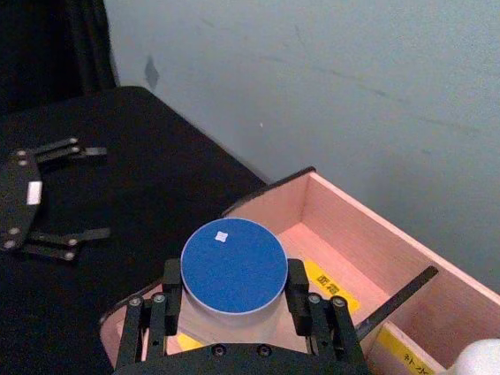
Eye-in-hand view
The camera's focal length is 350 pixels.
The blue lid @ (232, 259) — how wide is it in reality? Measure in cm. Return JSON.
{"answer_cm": 4.6}
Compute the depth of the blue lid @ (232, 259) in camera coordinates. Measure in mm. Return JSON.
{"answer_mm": 155}
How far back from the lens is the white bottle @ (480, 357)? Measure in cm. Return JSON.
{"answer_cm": 10.9}
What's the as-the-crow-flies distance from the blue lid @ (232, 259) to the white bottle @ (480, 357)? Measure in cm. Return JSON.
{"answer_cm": 9.1}
